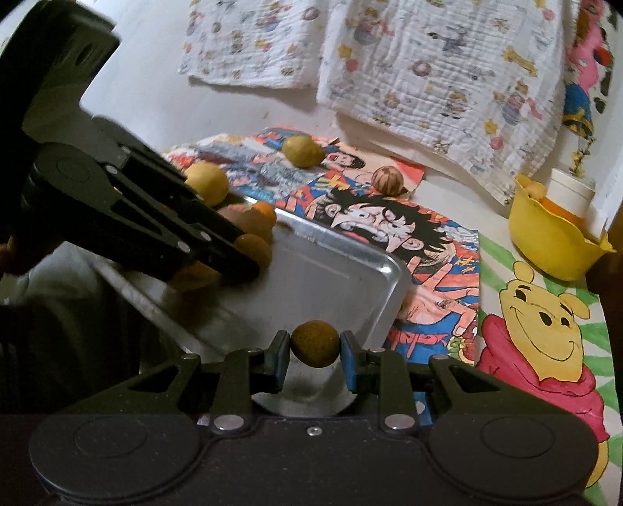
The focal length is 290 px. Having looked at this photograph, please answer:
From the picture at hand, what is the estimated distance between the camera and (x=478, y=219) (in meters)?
0.451

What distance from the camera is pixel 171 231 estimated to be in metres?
0.127

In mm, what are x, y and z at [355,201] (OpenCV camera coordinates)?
(57, -95, 410)

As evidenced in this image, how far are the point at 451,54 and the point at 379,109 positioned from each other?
0.185 m

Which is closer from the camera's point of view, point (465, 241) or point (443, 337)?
point (443, 337)

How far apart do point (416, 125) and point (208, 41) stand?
2.025ft

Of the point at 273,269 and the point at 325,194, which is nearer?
the point at 273,269

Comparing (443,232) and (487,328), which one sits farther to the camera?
(443,232)

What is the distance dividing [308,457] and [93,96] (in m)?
1.890

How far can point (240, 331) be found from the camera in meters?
0.206

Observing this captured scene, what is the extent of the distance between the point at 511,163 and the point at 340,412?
504 mm

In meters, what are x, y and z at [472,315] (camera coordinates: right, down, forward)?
(0.134, 0.040, 0.222)

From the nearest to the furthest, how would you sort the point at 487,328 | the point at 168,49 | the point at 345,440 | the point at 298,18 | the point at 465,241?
the point at 345,440 < the point at 487,328 < the point at 465,241 < the point at 298,18 < the point at 168,49

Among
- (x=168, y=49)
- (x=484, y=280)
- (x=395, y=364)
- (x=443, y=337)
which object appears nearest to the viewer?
(x=395, y=364)

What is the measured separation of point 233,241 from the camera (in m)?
0.199

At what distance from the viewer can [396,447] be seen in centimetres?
4.8

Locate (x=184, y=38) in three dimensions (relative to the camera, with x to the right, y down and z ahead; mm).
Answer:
(-412, -722, 631)

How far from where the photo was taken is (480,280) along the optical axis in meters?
0.301

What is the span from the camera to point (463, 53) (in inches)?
14.15

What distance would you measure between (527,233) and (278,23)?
67.0 cm

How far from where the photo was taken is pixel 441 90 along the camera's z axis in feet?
1.377

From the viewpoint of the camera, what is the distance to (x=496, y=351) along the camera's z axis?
0.218 m

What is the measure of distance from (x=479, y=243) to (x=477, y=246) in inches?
1.52
